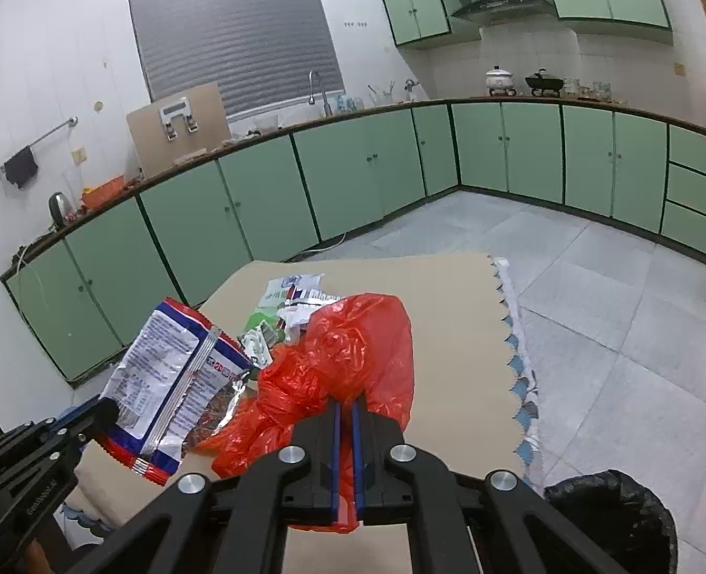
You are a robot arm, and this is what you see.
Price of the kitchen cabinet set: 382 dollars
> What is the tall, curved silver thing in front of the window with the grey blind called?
Faucet
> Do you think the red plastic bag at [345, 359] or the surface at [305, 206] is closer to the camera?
The red plastic bag at [345, 359].
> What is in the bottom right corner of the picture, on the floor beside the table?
It is a bin lined with a black plastic bag.
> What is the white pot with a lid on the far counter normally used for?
Cooking food
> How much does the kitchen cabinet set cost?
The kitchen cabinet set costs 382 dollars.
